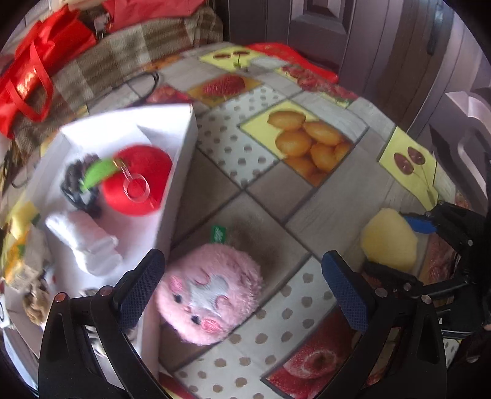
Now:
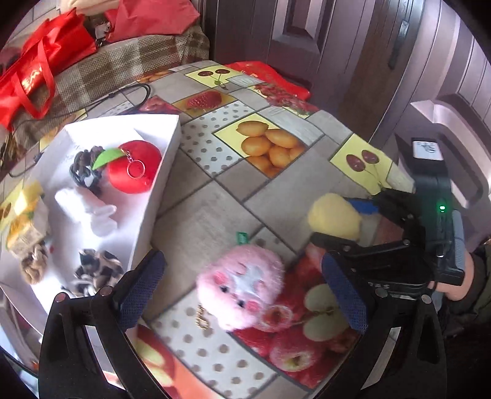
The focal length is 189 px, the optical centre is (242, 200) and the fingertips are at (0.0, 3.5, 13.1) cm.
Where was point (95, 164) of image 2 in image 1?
[84, 184]
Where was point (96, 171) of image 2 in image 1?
[91, 188]
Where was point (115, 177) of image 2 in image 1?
[112, 197]
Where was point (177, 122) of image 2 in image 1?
[191, 115]
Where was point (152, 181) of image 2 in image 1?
[161, 198]
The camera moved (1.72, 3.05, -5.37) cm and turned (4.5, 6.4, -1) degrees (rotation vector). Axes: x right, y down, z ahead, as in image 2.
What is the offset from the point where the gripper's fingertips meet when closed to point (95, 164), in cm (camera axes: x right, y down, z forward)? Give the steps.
Match in image 1: (84, 184)
Lens distortion: noticeable, but triangulation still works here
Corrected for the turn = (84, 184) rotated by (-4.5, -6.4, 1) degrees = (45, 195)
Disparity in x = 45 - 95 = -50 px
Pixels from centre = 45 - 242 = -197 px
Depth = (focal length * move right - pixels from centre * move ahead) / disparity = (189 * 1.72 - (-197) * (-5.37)) / (-50) = (325.08 - 1057.89) / (-50) = -732.81 / (-50) = 14.7 cm
Right of the camera: about -15.0 cm
Down from the camera: about -3.6 cm
Offset = (right, down, depth) - fingertips = (-15.0, -3.6, 14.7) - (0.0, 3.5, 13.1) = (-15.0, -7.1, 1.6) cm
Would the fingertips close on that exact spot? no
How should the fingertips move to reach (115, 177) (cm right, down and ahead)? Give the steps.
Match in image 1: (112, 197)
Lens distortion: too large to triangulate
Estimated depth: about 16.6 cm
Right of the camera: about -13.4 cm
Down from the camera: about -2.4 cm
Offset = (right, down, depth) - fingertips = (-13.4, -2.4, 16.6) - (0.0, 3.5, 13.1) = (-13.4, -5.9, 3.5) cm
Would the fingertips close on that exact spot? no
